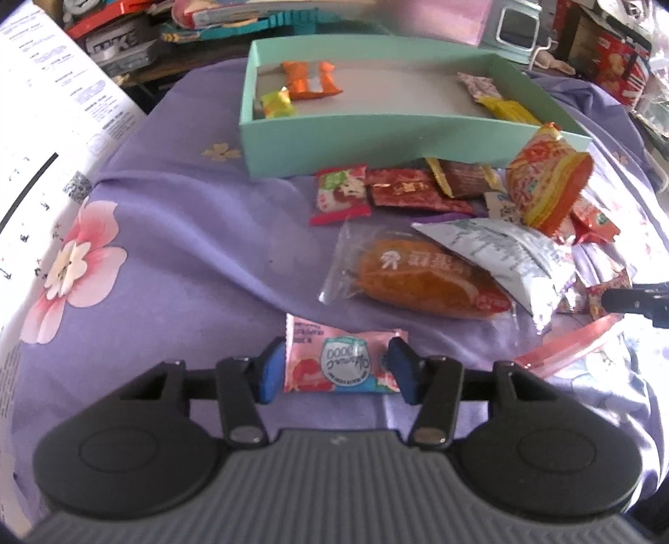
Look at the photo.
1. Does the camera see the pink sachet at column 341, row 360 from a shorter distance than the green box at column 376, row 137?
Yes.
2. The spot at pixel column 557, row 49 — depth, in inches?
I'd estimate 23.7 in.
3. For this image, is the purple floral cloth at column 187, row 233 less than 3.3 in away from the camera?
No.
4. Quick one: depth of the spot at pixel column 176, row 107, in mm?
The spot at pixel column 176, row 107 sits about 339 mm away.
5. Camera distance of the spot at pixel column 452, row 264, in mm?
I'd say 173 mm.
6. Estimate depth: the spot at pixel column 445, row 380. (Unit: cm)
Estimated at 8.5 cm.
